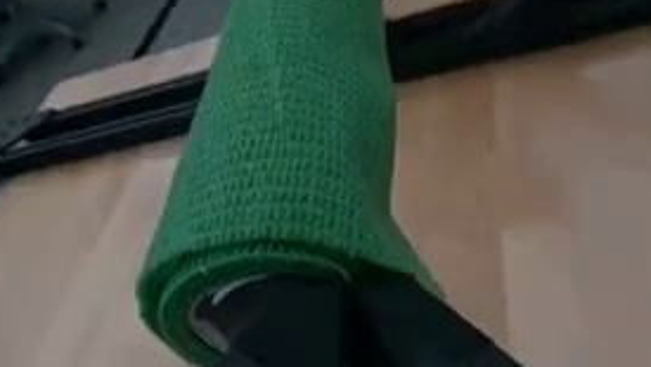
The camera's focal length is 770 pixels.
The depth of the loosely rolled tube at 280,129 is 0.113m.
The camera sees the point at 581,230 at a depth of 0.424m.
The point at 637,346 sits 0.359m from the camera.
